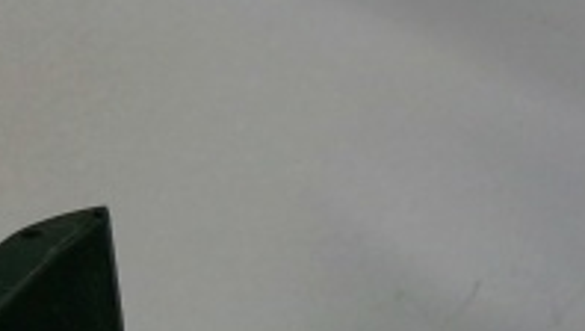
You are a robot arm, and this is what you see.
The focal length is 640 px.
Does the spot at pixel x=205, y=143 sit beyond the 0.3 metres mark from the camera?
(a) Yes
(b) No
-> b
Camera-to-spot at pixel x=361, y=166 range?
(a) 0.170 metres
(b) 0.291 metres
-> a
Who's farther from the camera here, the spot at pixel x=10, y=134 or the spot at pixel x=128, y=279?
(a) the spot at pixel x=128, y=279
(b) the spot at pixel x=10, y=134
-> b
What is the depth separation between the spot at pixel x=217, y=196 and the spot at pixel x=113, y=66, the farther of the two?
(a) 0.047 metres
(b) 0.093 metres
(c) 0.186 metres
(d) 0.023 metres
-> a
